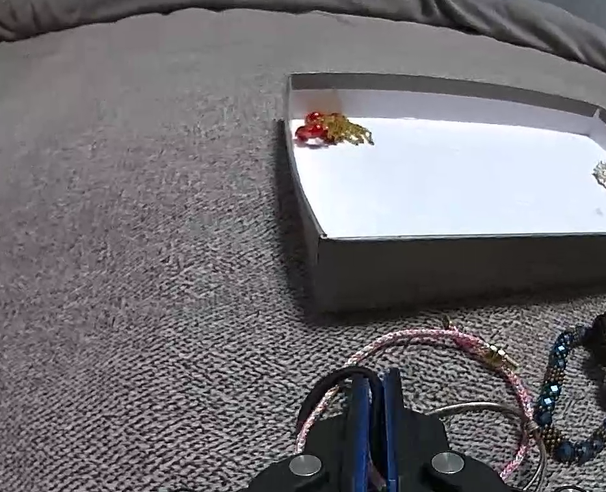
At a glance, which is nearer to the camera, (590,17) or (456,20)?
(456,20)

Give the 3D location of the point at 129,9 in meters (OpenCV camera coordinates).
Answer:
(-0.349, -0.450, 0.617)

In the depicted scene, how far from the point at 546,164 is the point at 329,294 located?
0.219 m

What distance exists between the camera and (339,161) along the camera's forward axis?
0.780 ft

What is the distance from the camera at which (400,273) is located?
5.36 inches

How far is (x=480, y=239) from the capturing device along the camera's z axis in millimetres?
128

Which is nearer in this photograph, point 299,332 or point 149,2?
point 299,332

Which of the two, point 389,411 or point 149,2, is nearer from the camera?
point 389,411

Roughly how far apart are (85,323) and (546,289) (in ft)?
0.647

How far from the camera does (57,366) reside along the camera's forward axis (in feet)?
0.414

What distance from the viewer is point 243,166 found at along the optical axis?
0.231 meters

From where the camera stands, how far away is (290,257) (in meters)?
0.175

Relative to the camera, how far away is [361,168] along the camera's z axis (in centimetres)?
23.2

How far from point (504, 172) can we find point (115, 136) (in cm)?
27.2

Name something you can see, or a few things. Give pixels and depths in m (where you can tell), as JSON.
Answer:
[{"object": "tray", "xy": [508, 268], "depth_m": 0.140}, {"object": "tangled silver ring", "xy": [482, 414]}]

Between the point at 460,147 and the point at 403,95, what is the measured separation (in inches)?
2.38

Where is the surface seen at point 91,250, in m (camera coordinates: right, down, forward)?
(-0.104, 0.000, 0.176)

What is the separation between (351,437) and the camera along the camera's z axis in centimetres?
8.2
